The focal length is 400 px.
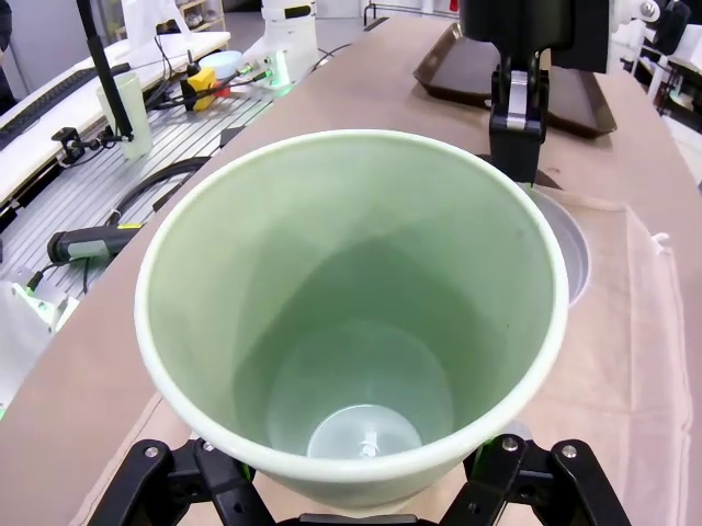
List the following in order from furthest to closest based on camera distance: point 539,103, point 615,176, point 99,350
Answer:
1. point 615,176
2. point 99,350
3. point 539,103

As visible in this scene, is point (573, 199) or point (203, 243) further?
point (573, 199)

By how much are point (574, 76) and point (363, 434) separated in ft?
2.406

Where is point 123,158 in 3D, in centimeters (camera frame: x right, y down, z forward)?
(-46.3, -22.6, 67.7)

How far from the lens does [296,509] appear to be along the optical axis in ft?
0.596

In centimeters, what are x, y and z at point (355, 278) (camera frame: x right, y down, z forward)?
(0.0, 0.2, 14.2)

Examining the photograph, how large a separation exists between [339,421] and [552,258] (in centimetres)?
13.0

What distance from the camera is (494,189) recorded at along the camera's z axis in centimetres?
9.8

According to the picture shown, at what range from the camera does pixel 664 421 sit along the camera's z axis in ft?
0.622

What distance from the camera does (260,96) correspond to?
2.635ft

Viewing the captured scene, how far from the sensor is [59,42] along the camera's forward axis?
1.879m

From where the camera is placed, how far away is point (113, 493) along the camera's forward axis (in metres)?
0.070

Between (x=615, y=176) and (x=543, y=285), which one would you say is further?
(x=615, y=176)

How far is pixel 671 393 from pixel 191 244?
0.953ft

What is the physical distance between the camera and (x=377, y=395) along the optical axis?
6.90 inches

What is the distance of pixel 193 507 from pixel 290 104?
46.3cm

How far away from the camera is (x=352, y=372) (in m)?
0.168

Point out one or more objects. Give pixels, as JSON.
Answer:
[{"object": "clear cup", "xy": [128, 109]}]
